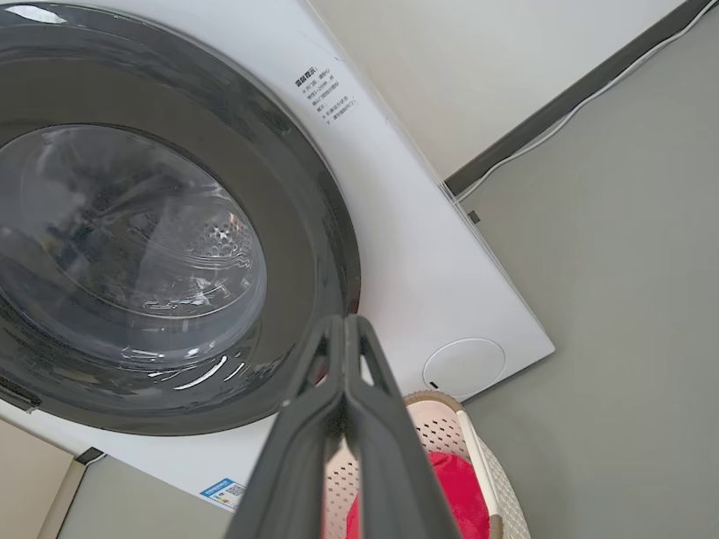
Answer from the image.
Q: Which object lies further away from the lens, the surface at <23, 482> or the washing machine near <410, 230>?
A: The surface at <23, 482>
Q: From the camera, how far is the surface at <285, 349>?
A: 50.9 cm
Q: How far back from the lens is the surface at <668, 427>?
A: 47.9 cm
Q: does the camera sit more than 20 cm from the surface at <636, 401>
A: Yep
